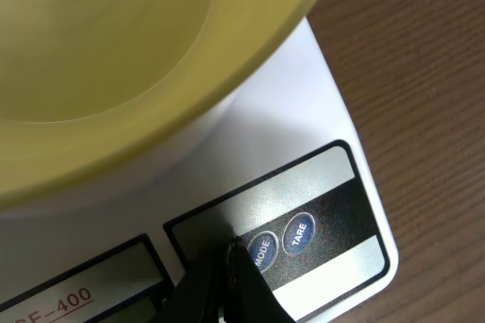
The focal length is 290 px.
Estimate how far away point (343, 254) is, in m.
0.104
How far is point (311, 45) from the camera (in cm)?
9.8
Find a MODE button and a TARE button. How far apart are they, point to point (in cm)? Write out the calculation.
MODE button: at (263, 248), depth: about 9.8 cm
TARE button: at (299, 235), depth: about 10.0 cm
Offset across the image: about 1.3 cm
Depth offset = 10.0 - 9.8 = 0.2 cm
Straight-line distance = sqrt(offset across the image^2 + depth offset^2) = sqrt(1.3^2 + 0.2^2) = 1.3 cm
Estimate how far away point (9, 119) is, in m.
0.073
